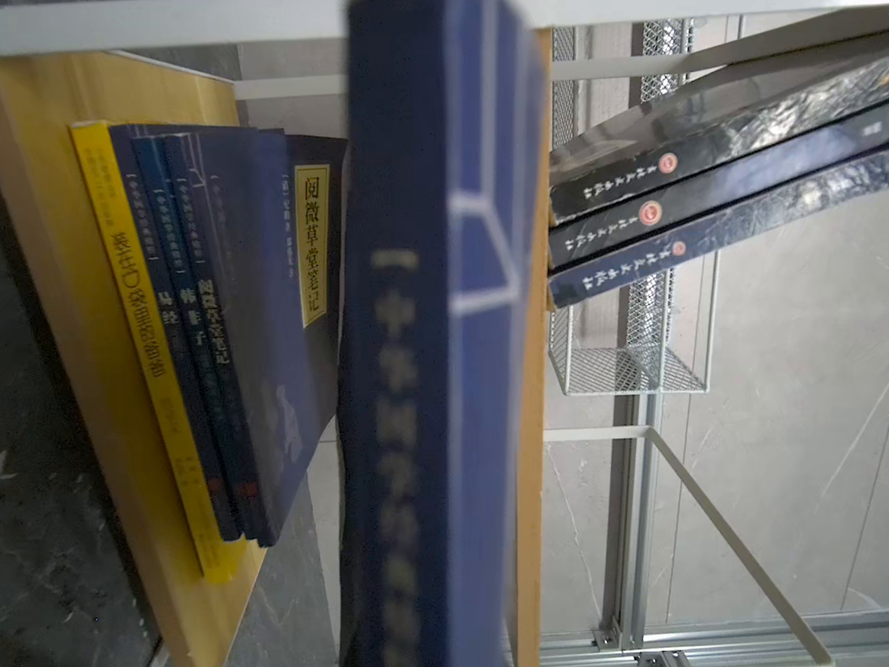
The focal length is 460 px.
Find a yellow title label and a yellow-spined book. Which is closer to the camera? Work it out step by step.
Yellow title label: at (313, 174), depth ≈ 27.5 cm
Yellow-spined book: at (221, 555), depth ≈ 23.6 cm
Comparison: 23.6 < 27.5
Answer: yellow-spined book
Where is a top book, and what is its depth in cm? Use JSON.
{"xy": [762, 100], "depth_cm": 16.1}
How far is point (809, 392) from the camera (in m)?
0.568
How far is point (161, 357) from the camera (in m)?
0.200
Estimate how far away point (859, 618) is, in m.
0.676
